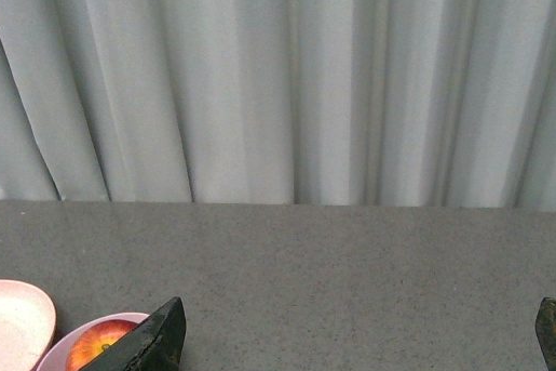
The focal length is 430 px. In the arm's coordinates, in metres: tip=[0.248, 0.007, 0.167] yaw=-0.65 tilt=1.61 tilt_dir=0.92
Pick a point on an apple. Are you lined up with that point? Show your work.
Apple: pixel (102, 335)
Going straight down, the gripper lands: below the picture
Offset right in the picture ~ -0.210 m
Offset up in the picture ~ 0.212 m
Picture right, in the arm's axes = (cos(yaw), sin(yaw)) = (cos(-0.65), sin(-0.65)) = (0.796, -0.605)
Picture up, in the arm's axes = (-sin(yaw), cos(yaw)) = (0.605, 0.796)
Move = offset right * picture right + offset up * picture up = -0.210 * (0.796, -0.605) + 0.212 * (0.605, 0.796) = (-0.039, 0.296) m
New position = tip + move = (0.248, 0.007) + (-0.039, 0.296) = (0.209, 0.303) m
Distance to move = sqrt((-0.039)**2 + 0.296**2) = 0.299 m
Lined up (within 0.02 m)? 0.299 >= 0.02, so no
